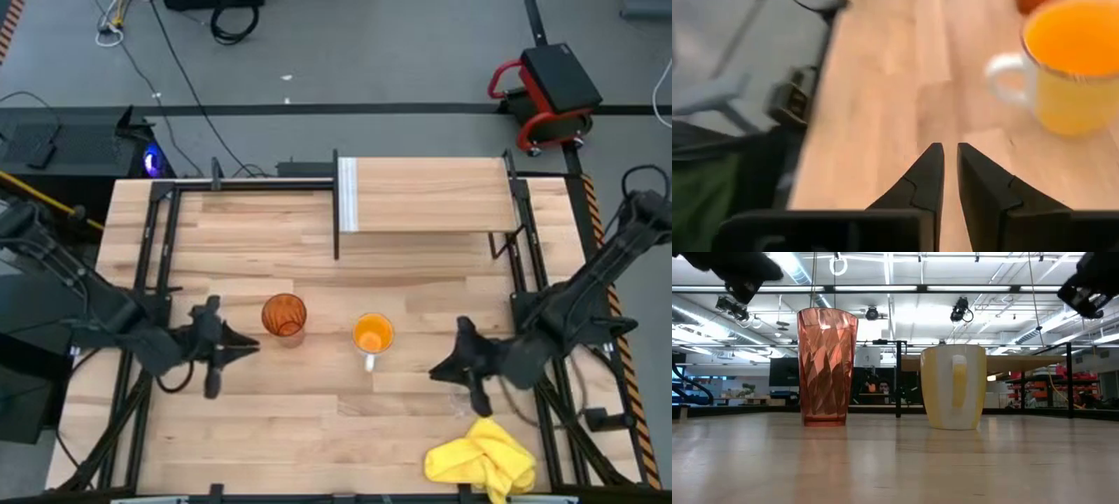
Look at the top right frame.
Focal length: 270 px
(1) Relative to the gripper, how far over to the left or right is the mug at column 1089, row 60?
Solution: 12.1 cm to the right, roughly.
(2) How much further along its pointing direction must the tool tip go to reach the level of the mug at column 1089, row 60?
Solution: About 12.1 cm, forward only.
